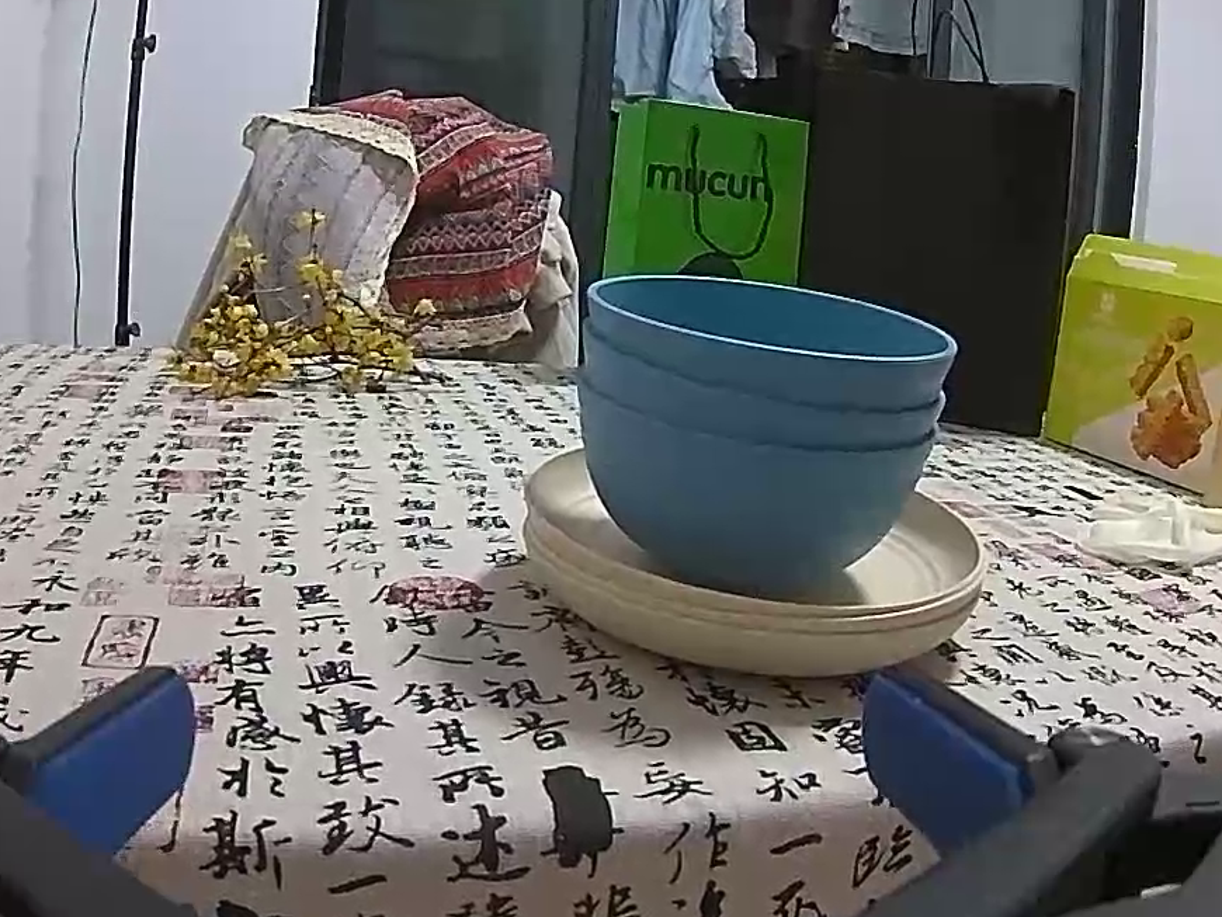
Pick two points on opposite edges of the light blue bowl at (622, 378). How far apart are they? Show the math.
Real size ≈ 14.1 cm
Edge pixels: (580, 371), (934, 434)
Apparent size = √((934 − 580)² + (434 − 371)²) = 360 px
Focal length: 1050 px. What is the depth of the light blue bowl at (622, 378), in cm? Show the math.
Distance = focal length × real size / apparent size = 1050 × 14.1 / 360 = 41.1 cm
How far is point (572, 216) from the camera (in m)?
2.585
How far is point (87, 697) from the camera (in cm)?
32.3
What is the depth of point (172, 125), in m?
2.124
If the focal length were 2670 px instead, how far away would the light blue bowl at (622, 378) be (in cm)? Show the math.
Distance = focal length × real size / apparent size = 2670 × 14.1 / 360 = 104.6 cm
